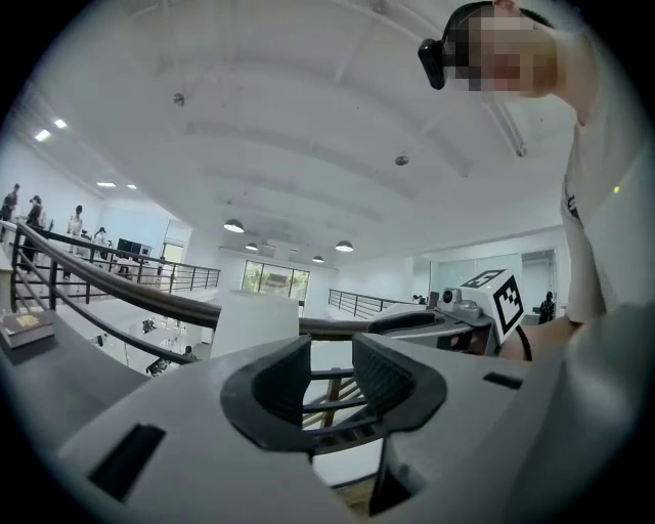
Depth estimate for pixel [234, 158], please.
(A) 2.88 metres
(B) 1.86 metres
(A)
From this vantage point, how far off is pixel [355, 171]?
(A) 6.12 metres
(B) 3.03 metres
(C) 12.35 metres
(B)
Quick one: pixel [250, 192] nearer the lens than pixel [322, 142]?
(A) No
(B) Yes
(A)
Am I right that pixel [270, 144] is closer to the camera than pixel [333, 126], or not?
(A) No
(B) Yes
(A)
